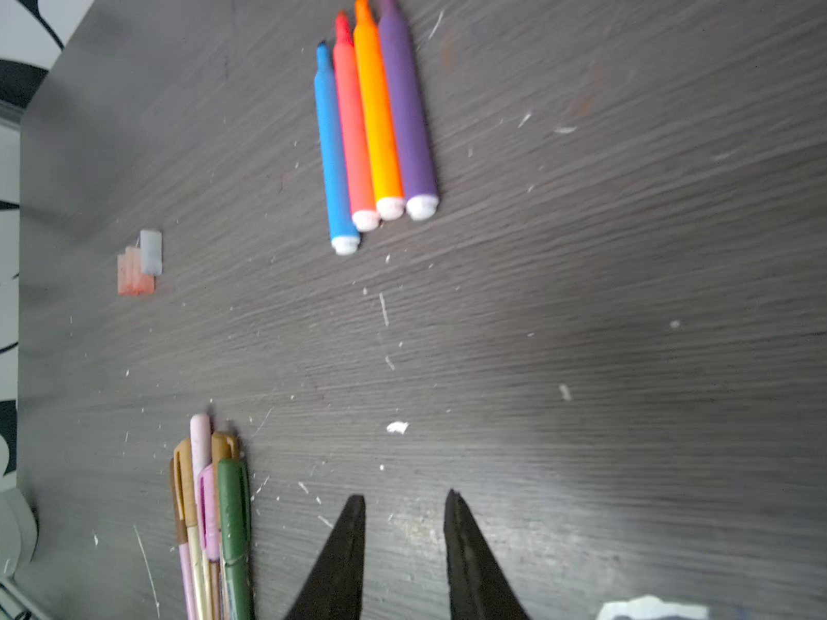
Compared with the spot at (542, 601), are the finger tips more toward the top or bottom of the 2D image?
The finger tips are nearer the top of the 2D image than the spot at (542, 601).
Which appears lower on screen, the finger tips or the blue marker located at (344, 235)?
In the photo, the finger tips appear lower than the blue marker located at (344, 235).
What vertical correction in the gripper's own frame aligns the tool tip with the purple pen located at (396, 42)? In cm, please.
In the gripper's own frame, the vertical correction needed to align with the purple pen located at (396, 42) is 12.3 cm up.
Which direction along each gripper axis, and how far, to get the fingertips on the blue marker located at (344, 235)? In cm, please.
It's 3.1 cm to the left, 3.9 cm up and 11.9 cm forward.
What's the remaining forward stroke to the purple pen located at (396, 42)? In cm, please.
Around 15.0 cm forward.
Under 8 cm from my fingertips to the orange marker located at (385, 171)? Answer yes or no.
no
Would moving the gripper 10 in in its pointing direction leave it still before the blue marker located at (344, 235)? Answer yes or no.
no
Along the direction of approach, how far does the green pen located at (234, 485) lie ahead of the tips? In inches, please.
The green pen located at (234, 485): 3.8 in.
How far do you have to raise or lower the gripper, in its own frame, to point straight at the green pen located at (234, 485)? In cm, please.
For the arm to point straight at the green pen located at (234, 485), its up/down shift in the gripper's own frame is 11.1 cm down.
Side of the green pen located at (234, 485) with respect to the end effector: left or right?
Should be left.
